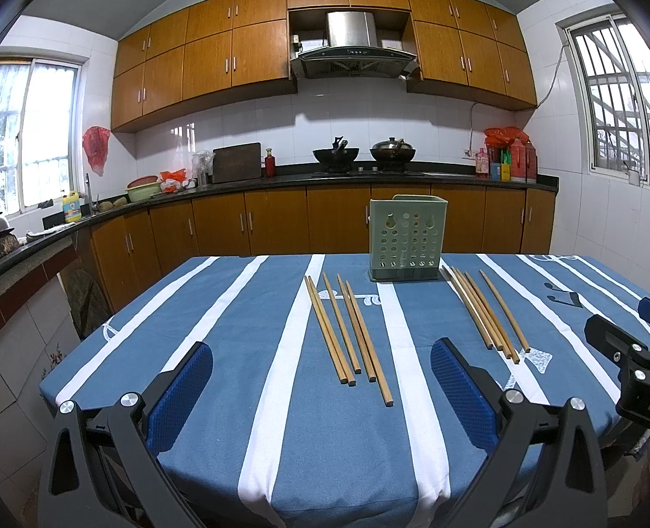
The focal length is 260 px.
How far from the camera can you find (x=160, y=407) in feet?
0.205

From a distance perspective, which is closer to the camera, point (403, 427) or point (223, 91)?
point (403, 427)

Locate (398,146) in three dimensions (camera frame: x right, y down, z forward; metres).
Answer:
(0.485, -0.777, 1.567)

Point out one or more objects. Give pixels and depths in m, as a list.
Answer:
- table (220, 416): 0.194 m
- green perforated holder (407, 239): 0.425 m

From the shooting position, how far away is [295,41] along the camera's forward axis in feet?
4.899

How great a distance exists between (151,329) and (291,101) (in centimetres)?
202.3

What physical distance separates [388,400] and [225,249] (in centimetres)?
159.4

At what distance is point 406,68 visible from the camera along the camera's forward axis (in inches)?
58.56

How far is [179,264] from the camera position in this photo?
166.1 cm

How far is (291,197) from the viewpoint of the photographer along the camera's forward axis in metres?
1.504

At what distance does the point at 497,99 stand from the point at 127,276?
9.892 ft

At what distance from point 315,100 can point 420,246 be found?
1.862 metres

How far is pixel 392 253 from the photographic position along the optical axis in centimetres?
43.7

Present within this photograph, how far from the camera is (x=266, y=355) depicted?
279 millimetres

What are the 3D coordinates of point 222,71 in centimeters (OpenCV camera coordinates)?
(-70.9, -134.9, 137.8)

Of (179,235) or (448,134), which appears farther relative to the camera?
(448,134)

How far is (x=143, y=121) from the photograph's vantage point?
1.593 m

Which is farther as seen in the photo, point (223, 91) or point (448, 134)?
point (448, 134)
